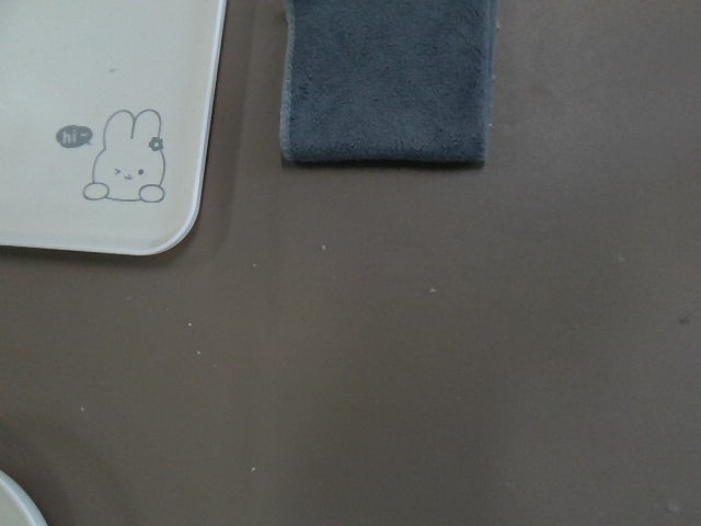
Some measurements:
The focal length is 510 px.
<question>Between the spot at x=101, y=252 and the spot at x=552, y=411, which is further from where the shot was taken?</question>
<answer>spot at x=101, y=252</answer>
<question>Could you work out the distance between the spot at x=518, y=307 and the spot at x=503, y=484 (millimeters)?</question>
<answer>95</answer>
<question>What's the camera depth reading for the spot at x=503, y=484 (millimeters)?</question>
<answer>271</answer>
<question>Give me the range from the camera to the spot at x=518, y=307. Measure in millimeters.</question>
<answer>281</answer>
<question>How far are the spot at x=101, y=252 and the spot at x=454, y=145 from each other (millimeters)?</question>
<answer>237</answer>
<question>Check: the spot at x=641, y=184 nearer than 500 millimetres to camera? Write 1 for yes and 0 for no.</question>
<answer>1</answer>
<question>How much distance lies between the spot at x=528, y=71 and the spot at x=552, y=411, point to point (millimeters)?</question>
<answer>194</answer>
